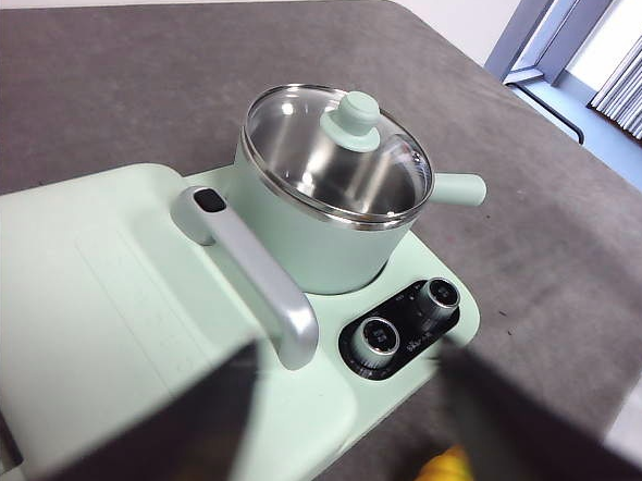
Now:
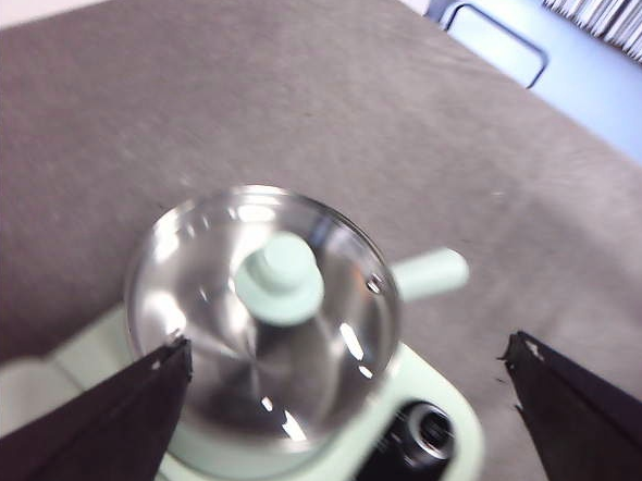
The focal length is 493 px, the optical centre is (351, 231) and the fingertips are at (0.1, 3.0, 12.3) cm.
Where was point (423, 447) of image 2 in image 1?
[433, 299]
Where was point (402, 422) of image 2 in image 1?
[416, 289]
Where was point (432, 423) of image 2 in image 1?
[441, 286]
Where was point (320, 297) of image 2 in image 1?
[377, 146]
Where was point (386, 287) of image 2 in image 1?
[424, 170]
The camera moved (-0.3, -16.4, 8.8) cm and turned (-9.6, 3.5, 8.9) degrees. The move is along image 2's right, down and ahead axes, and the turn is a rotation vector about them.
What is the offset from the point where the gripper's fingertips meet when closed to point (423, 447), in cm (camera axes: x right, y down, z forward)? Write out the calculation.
Same point in image 1: (433, 299)
Lens distortion: small
Without the rotation = (433, 299) rotated by (9.6, -3.5, -8.9) degrees = (405, 205)
Disparity in y = 205 - 447 = -242 px
Pixels from centre = 205 - 231 = -26 px
Depth = (focal length * move down - pixels from centre * move ahead) / disparity = (493 * (-16.4) - (-26) * 8.8) / (-242) = (-8085.2 - (-228.8)) / (-242) = -7856.4 / (-242) = 32.5 cm
Right of the camera = (x - centre x) * depth / focal length = (423 - 351) * 32.5 / 493 = 4.7 cm
Down from the camera = (y - centre y) * depth / focal length = (447 - 231) * 32.5 / 493 = 14.2 cm
Offset = (right, down, depth) - fingertips = (4.7, 14.2, 32.5) - (0.1, 3.0, 12.3) = (4.6, 11.2, 20.2) cm
Is that point where the fingertips would close? no
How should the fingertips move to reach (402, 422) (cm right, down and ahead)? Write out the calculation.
Same point in image 1: (416, 289)
Lens distortion: small
Without the rotation = (416, 289) rotated by (9.6, -3.5, -8.9) degrees = (387, 198)
Disparity in y = 198 - 422 = -224 px
Pixels from centre = 198 - 231 = -33 px
Depth = (focal length * move down - pixels from centre * move ahead) / disparity = (493 * (-16.4) - (-33) * 8.8) / (-224) = (-8085.2 - (-290.4)) / (-224) = -7794.8 / (-224) = 34.8 cm
Right of the camera = (x - centre x) * depth / focal length = (402 - 351) * 34.8 / 493 = 3.6 cm
Down from the camera = (y - centre y) * depth / focal length = (422 - 231) * 34.8 / 493 = 13.5 cm
Offset = (right, down, depth) - fingertips = (3.6, 13.5, 34.8) - (0.1, 3.0, 12.3) = (3.5, 10.5, 22.5) cm
Is that point where the fingertips would close? no
